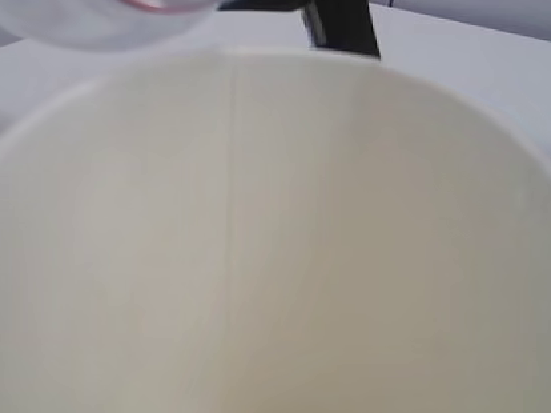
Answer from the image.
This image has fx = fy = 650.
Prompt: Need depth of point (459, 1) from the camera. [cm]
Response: 60.1

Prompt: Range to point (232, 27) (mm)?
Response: 543

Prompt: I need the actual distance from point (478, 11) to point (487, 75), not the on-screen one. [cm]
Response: 12.8

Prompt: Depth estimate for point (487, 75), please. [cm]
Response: 49.7

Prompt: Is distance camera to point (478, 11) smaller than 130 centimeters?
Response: yes

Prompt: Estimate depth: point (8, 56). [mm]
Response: 448

